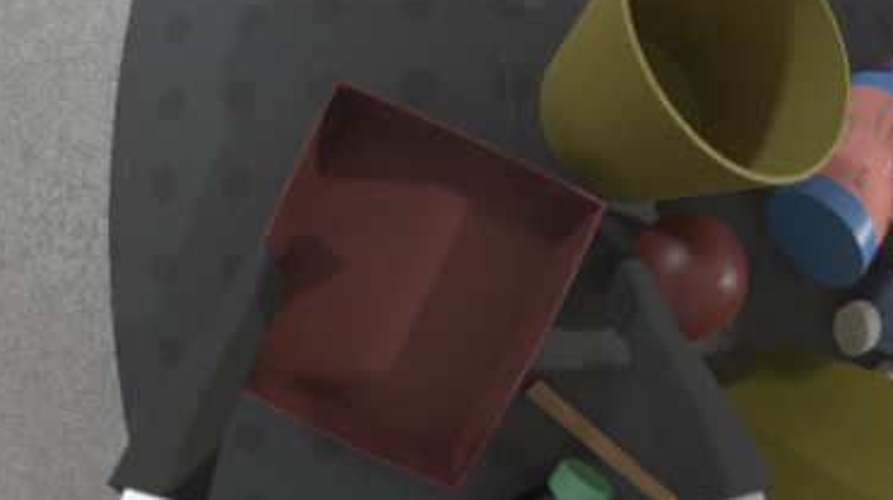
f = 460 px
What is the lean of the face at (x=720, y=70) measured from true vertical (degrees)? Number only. 0
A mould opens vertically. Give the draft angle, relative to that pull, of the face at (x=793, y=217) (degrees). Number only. 0
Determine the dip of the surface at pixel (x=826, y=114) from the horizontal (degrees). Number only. 90
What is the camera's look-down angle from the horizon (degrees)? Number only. 87
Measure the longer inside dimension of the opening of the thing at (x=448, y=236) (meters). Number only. 0.130
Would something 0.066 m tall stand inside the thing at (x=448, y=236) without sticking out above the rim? No.
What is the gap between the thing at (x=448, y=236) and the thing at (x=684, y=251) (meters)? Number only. 0.024
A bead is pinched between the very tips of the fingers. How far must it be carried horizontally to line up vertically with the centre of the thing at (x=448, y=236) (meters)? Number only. 0.022
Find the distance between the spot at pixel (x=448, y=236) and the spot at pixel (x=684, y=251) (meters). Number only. 0.102
